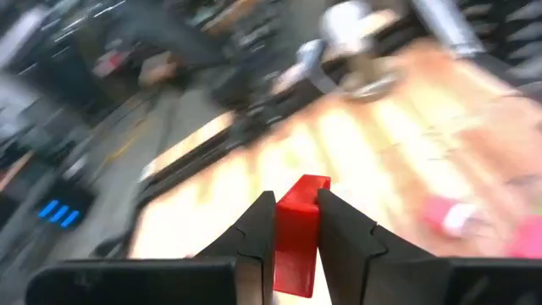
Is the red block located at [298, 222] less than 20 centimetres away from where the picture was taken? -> Yes
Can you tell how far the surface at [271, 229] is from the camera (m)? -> Roughly 0.07 metres.
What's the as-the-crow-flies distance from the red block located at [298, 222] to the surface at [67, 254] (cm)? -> Just about 385 centimetres.
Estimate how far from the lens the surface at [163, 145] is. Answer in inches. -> It's roughly 133 inches from the lens.
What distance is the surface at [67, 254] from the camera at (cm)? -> Close to 300 centimetres.
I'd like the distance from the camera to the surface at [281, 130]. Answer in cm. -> Estimated at 58 centimetres.
